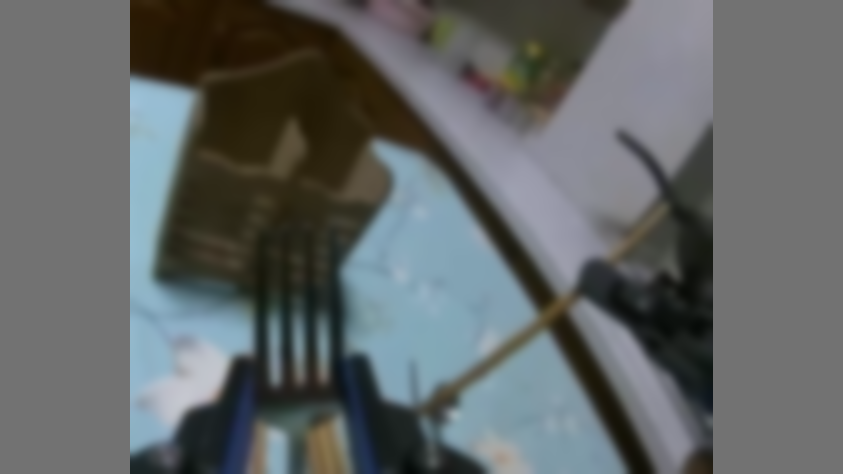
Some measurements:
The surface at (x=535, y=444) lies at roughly 42 cm from the camera.
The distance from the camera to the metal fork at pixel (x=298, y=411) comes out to 11 cm.
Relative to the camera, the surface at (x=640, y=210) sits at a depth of 88 cm.
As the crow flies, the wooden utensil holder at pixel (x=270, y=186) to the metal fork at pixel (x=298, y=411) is 21 cm.
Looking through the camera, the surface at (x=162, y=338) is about 27 cm away.
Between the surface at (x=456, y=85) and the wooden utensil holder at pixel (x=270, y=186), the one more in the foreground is the wooden utensil holder at pixel (x=270, y=186).
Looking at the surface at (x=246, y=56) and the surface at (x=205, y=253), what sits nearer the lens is the surface at (x=205, y=253).
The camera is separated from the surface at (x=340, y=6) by 149 cm.
